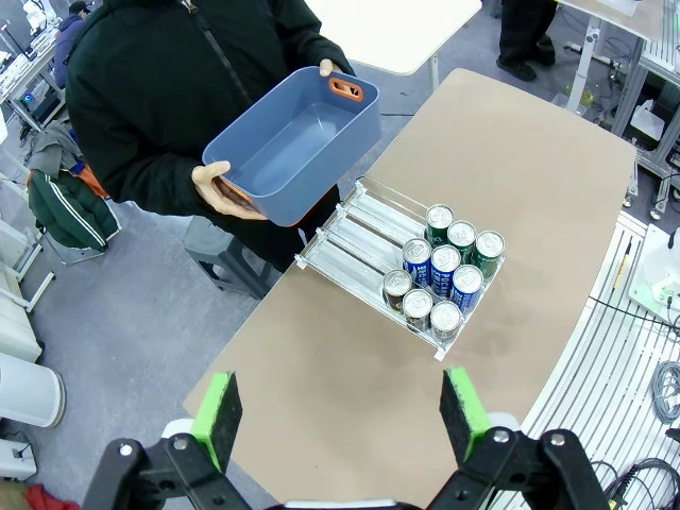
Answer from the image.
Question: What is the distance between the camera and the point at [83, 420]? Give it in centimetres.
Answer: 173.1 cm

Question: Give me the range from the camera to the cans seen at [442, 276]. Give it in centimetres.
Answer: 64.7 cm

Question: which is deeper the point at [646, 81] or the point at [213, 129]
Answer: The point at [646, 81]

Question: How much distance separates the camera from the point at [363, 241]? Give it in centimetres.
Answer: 84.5 cm

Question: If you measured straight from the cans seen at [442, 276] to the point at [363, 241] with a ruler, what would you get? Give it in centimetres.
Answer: 24.4 cm

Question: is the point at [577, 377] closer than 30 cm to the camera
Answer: No

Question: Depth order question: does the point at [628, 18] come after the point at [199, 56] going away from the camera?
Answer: Yes

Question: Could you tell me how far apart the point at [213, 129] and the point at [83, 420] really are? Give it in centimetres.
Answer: 205.0 cm

